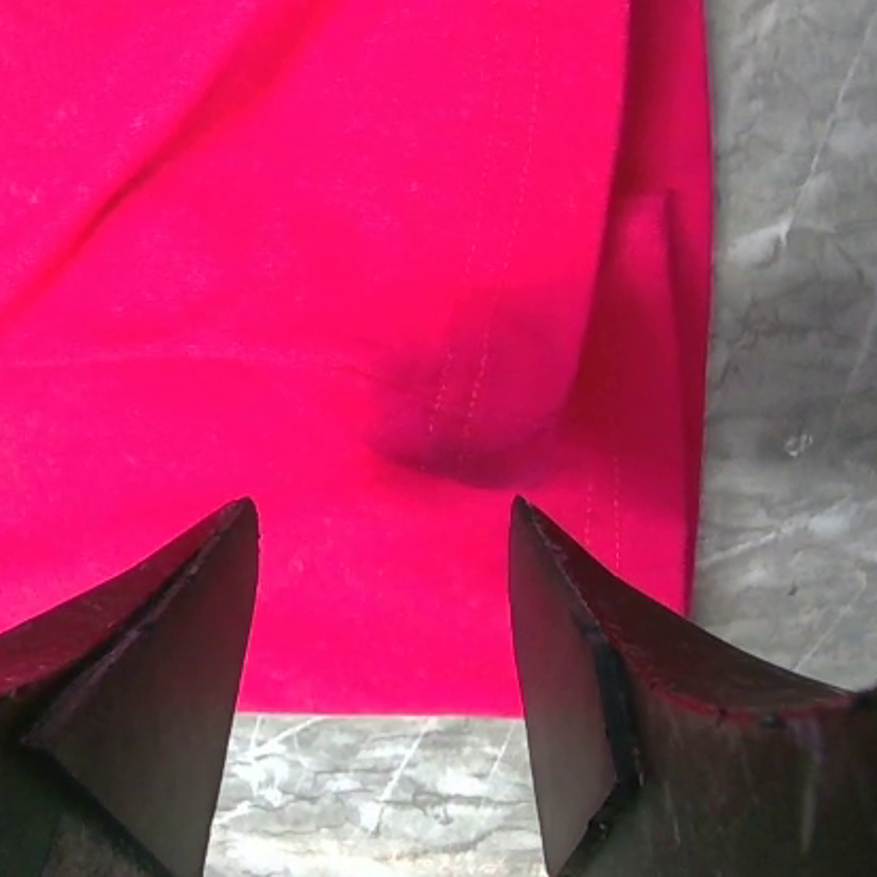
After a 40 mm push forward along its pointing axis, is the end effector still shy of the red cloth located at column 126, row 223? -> yep
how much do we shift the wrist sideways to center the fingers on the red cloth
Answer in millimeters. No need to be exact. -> 54 mm left
